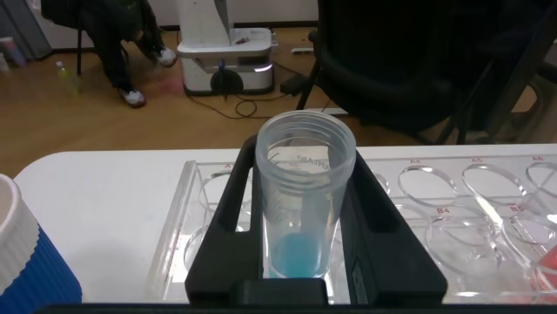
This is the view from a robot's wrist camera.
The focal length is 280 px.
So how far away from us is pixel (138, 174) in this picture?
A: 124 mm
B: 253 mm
B
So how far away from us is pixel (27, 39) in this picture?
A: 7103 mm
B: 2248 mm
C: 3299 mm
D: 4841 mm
B
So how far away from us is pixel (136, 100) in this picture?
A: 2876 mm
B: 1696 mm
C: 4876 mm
B
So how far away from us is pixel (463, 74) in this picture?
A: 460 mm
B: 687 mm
B
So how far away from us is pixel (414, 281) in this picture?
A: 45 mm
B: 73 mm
B
